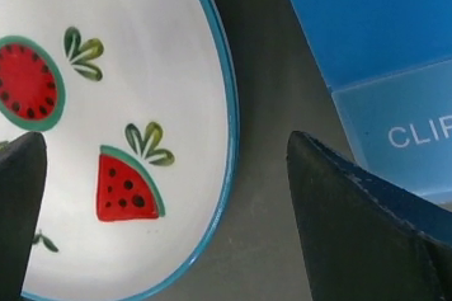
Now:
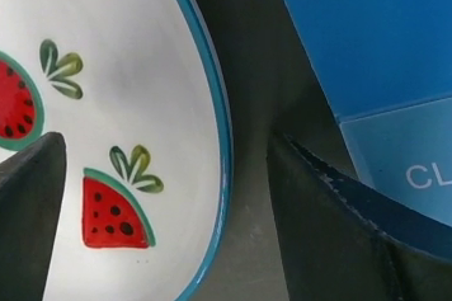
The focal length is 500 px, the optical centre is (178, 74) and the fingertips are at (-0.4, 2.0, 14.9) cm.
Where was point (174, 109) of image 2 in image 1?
[186, 87]
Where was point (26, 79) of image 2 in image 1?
[49, 64]
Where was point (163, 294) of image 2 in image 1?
[167, 262]
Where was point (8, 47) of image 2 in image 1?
[34, 35]
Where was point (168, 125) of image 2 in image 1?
[180, 102]
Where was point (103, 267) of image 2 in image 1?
[113, 239]
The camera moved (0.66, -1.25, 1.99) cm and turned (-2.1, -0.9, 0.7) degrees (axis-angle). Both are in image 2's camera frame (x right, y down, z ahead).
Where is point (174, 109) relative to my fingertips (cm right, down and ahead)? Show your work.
Same point in image 1: (186, 87)
Lens distortion: small
Corrected for the turn = (186, 87) rotated by (2.1, 0.9, -0.7) degrees = (194, 69)
Shift in y = 69 − 109 = -40 px
Pixels from centre = 69 − 74 = -5 px
Depth = (focal length × move down − pixels from centre × move ahead) ÷ shift = (500 × (-1.25) − (-5) × 1.99) ÷ (-40) = (-625 − (-9.95)) ÷ (-40) = -615.05 ÷ (-40) = 15.4 cm
Right of the camera = (x − centre x) × depth ÷ focal length = (174 − 178) × 15.4 ÷ 500 = -0.1 cm
Down from the camera = (y − centre y) × depth ÷ focal length = (109 − 74) × 15.4 ÷ 500 = 1.1 cm
Offset = (right, down, depth) − fingertips = (-0.1, 1.1, 15.4) − (-0.4, 2.0, 14.9) = (0.3, -0.9, 0.5) cm
Would closing now pinch that exact spot? maybe
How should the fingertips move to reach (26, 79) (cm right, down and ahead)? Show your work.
Same point in image 1: (49, 64)
Lens distortion: small
Corrected for the turn = (49, 64) rotated by (2.1, 0.9, -0.7) degrees = (57, 47)
Shift in y = 47 − 79 = -32 px
Pixels from centre = 47 − 74 = -27 px
Depth = (focal length × move down − pixels from centre × move ahead) ÷ shift = (500 × (-1.25) − (-27) × 1.99) ÷ (-32) = (-625 − (-53.73)) ÷ (-32) = -571.27 ÷ (-32) = 17.9 cm
Right of the camera = (x − centre x) × depth ÷ focal length = (26 − 178) × 17.9 ÷ 500 = -5.4 cm
Down from the camera = (y − centre y) × depth ÷ focal length = (79 − 74) × 17.9 ÷ 500 = 0.2 cm
Offset = (right, down, depth) − fingertips = (-5.4, 0.2, 17.9) − (-0.4, 2.0, 14.9) = (-5.0, -1.8, 3.0) cm
Would closing now pinch that exact spot? no
